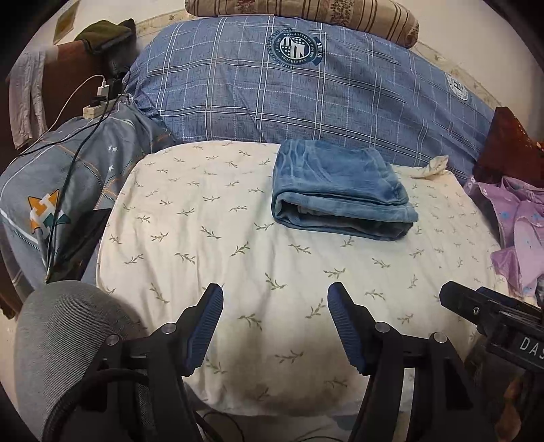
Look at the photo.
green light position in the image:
not found
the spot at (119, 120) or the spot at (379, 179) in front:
spot at (379, 179)
